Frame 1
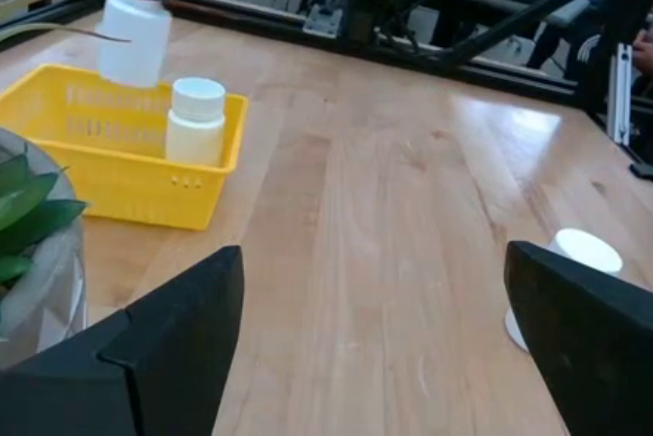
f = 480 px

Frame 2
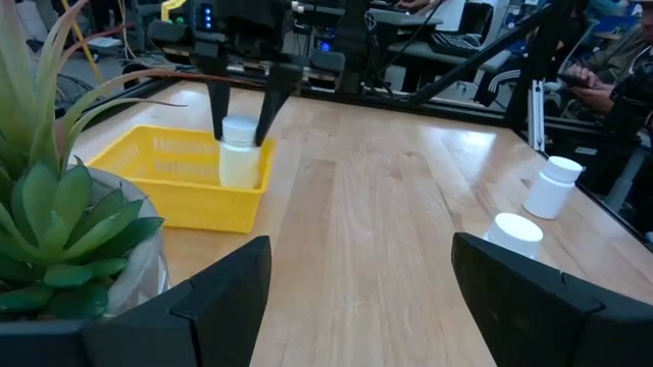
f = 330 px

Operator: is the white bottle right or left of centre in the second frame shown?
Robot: right
